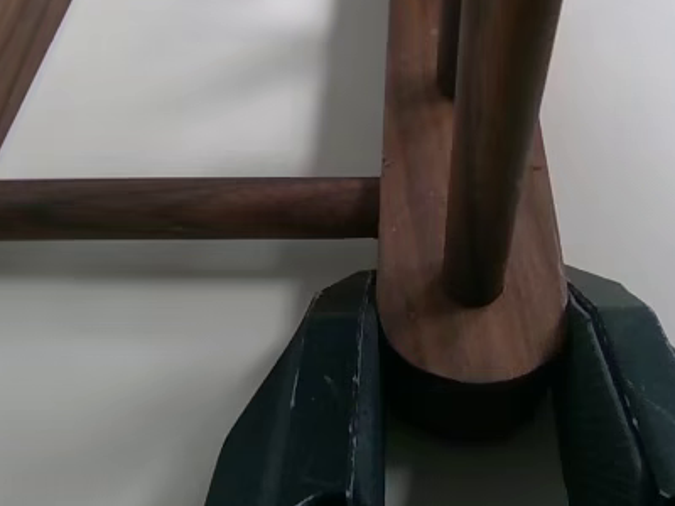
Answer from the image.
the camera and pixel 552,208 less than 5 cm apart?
No.
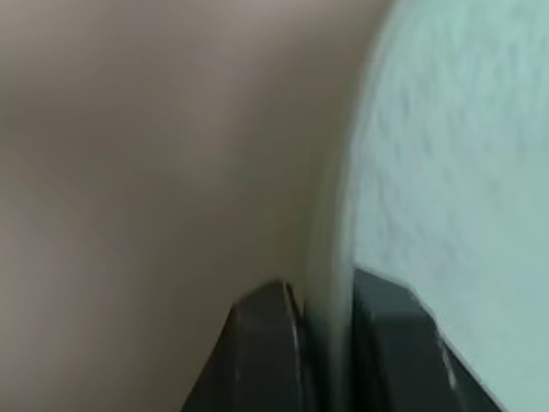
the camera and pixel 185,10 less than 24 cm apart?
Yes.
